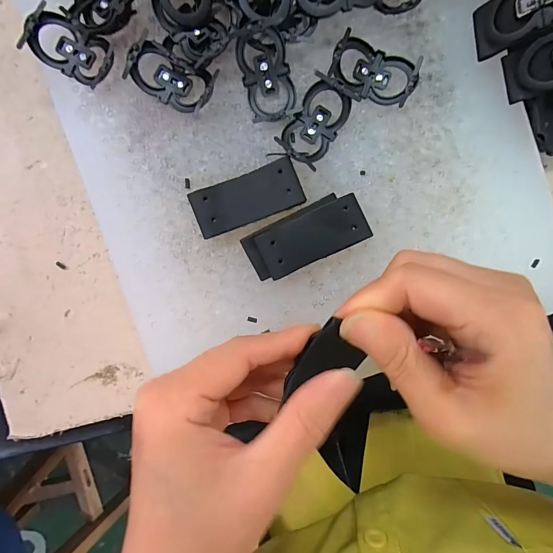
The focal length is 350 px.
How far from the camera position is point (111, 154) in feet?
0.666

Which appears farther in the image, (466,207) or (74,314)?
(74,314)

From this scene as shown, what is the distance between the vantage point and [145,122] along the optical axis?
20.2 cm

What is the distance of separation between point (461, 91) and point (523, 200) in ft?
0.239

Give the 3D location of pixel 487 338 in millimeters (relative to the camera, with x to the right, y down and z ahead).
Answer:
(75, 22, 125)

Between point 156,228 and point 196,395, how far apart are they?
0.108m

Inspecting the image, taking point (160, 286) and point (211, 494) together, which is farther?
point (160, 286)

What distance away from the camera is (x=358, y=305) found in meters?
0.149

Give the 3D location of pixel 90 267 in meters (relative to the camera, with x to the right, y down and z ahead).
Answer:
(-0.119, -0.006, 0.225)

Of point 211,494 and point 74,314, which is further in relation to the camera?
point 74,314

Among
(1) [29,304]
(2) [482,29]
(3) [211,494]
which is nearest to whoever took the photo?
(3) [211,494]

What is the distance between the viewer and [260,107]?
0.663ft

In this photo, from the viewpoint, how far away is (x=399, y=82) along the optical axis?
200 mm

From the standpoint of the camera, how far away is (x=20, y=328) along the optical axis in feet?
0.739

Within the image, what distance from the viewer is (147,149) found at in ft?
0.664

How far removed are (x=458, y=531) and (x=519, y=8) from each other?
0.285 m

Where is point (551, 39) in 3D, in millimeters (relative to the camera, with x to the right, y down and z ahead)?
(140, -121, 179)

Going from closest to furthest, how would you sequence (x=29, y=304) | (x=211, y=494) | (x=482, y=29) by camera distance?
(x=211, y=494)
(x=482, y=29)
(x=29, y=304)

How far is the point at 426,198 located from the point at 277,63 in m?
0.114

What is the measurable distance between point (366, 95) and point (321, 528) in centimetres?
27.7

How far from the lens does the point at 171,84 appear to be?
0.650 ft

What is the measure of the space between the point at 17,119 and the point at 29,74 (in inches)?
1.14

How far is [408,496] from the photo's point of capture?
233 millimetres
